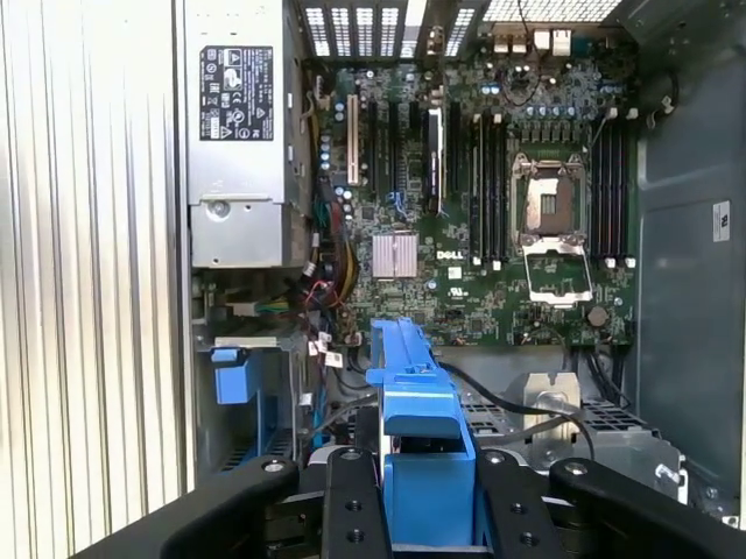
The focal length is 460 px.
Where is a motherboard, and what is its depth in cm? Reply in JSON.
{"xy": [480, 174], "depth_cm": 46.0}
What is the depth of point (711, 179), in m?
0.367
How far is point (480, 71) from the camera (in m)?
0.460
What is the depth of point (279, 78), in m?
0.315
